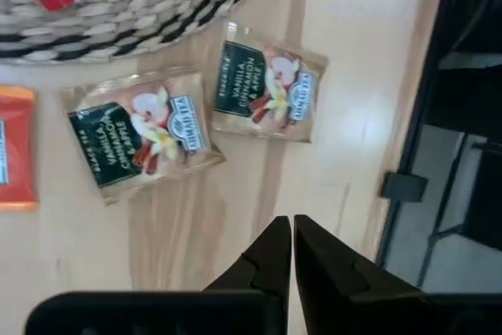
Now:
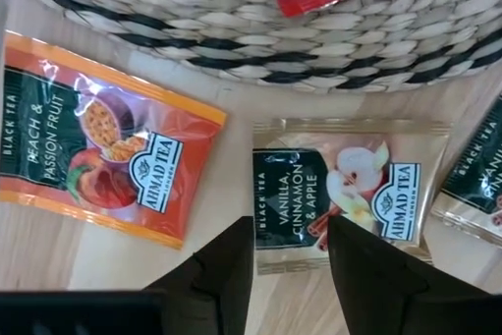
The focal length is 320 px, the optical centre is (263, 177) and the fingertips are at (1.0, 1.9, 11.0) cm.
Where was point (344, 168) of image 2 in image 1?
[140, 110]
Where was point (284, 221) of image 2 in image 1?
[112, 161]
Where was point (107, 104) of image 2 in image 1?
out of view
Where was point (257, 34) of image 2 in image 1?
[35, 27]
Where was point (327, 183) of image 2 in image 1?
[133, 124]
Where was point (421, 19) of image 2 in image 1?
out of view
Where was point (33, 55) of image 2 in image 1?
out of view
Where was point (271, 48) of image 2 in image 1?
[51, 35]
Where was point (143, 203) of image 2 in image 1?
out of view
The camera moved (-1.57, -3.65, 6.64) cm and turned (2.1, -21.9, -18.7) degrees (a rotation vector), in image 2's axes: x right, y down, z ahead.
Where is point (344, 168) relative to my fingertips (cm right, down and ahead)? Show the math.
In image 1: (140, 110)
Lens distortion: small
With the camera's turn undone = (140, 110) rotated by (-2.1, 21.9, 18.7) degrees = (290, 111)
Disparity in y = 111 - 168 = -57 px
Pixels from centre = 111 - 177 = -66 px
Depth = (focal length * move down - pixels from centre * move ahead) / disparity = (320 * (-3.65) - (-66) * 6.64) / (-57) = (-1168 - (-438.24)) / (-57) = -729.76 / (-57) = 12.8 cm
Right of the camera = (x - centre x) * depth / focal length = (344 - 263) * 12.8 / 320 = 3.2 cm
Down from the camera = (y - centre y) * depth / focal length = (168 - 177) * 12.8 / 320 = -0.4 cm
From the fingertips = (right, down, depth) - fingertips = (3.2, -0.4, 12.8) - (1.0, 1.9, 11.0) = (2.2, -2.3, 1.8) cm
Between the fingers? no
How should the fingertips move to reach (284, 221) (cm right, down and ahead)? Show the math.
In image 1: (112, 161)
Lens distortion: small
With the camera's turn undone = (112, 161) rotated by (-2.1, 21.9, 18.7) degrees = (252, 149)
Disparity in y = 149 - 221 = -72 px
Pixels from centre = 149 - 177 = -28 px
Depth = (focal length * move down - pixels from centre * move ahead) / disparity = (320 * (-3.65) - (-28) * 6.64) / (-72) = (-1168 - (-185.92)) / (-72) = -982.08 / (-72) = 13.6 cm
Right of the camera = (x - centre x) * depth / focal length = (284 - 263) * 13.6 / 320 = 0.9 cm
Down from the camera = (y - centre y) * depth / focal length = (221 - 177) * 13.6 / 320 = 1.9 cm
From the fingertips = (right, down, depth) - fingertips = (0.9, 1.9, 13.6) - (1.0, 1.9, 11.0) = (-0.1, 0.0, 2.6) cm
Between the fingers? no
